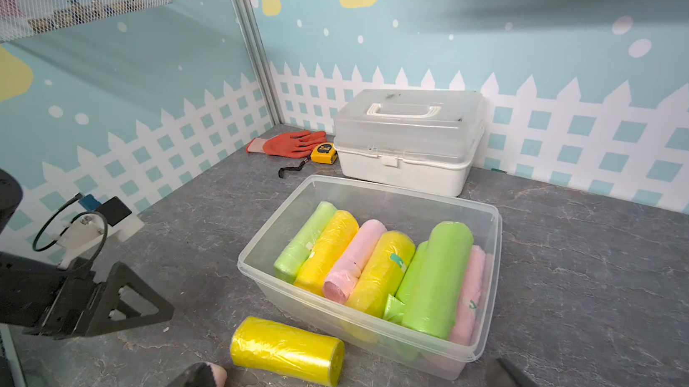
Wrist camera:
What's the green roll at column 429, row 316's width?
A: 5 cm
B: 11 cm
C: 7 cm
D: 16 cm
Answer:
A
